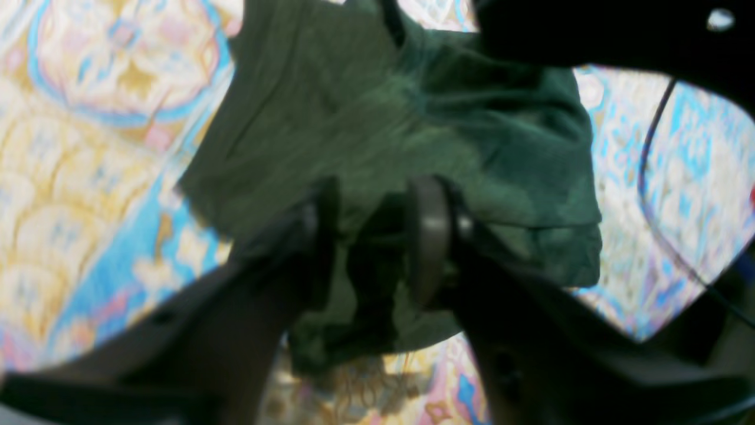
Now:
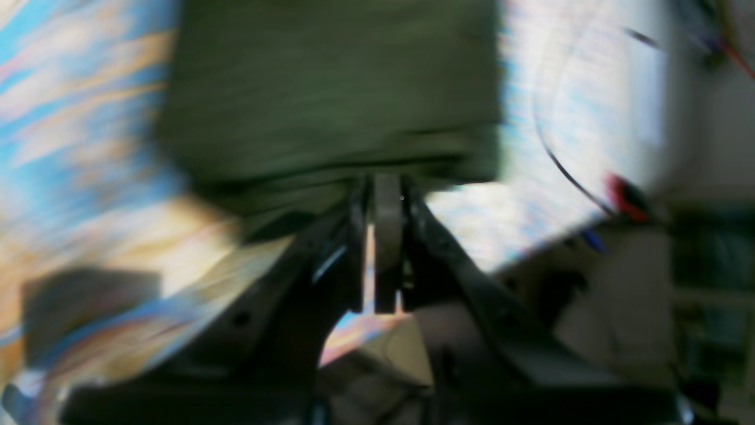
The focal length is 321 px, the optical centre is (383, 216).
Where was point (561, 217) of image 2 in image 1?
[706, 257]
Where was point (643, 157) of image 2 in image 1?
out of view
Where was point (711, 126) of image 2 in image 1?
out of view
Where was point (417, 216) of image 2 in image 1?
on the gripper
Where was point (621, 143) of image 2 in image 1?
out of view
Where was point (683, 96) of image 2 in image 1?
out of view
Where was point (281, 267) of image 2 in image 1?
on the gripper
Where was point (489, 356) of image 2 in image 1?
on the gripper
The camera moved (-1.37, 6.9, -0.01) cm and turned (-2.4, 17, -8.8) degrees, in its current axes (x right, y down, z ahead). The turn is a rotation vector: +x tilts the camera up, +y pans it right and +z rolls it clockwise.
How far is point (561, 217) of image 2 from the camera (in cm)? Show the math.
Same point in image 1: (706, 257)
Lens distortion: small
With the camera's turn undone = (706, 257) rotated by (2.4, -17, 8.8) degrees = (547, 269)
Disparity in y = 269 - 217 = 52 px
Pixels from centre = 269 - 216 = 53 px
Depth = (focal length * move down - pixels from centre * move ahead) / disparity = (321 * 6.9 - 53 * (-0.01)) / 52 = (2214.9 - (-0.53)) / 52 = 2215.43 / 52 = 42.6 cm
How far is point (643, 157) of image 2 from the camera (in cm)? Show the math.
Same point in image 1: out of view, so can't triangulate
Depth by eye: about 65.8 cm
